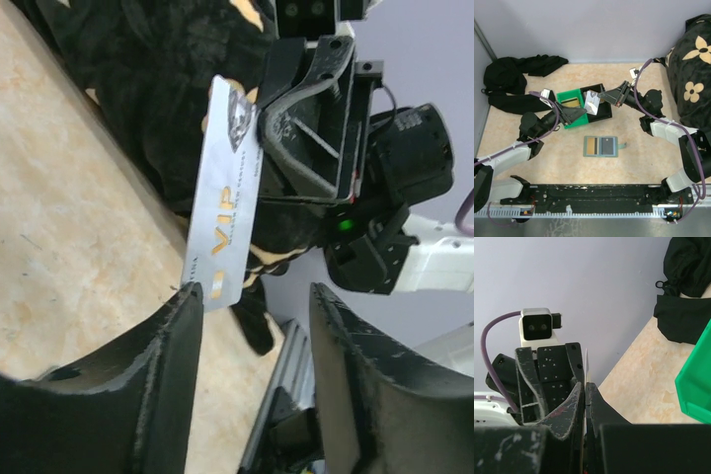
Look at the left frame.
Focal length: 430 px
How far to the side of the end effector does the pale grey card at 224,207 lie in cm?
=> 1.1 cm left.
Determine if the end effector, advanced 6.6 cm along its pointing direction, would still be short of the pale grey card at 224,207.
=> No.
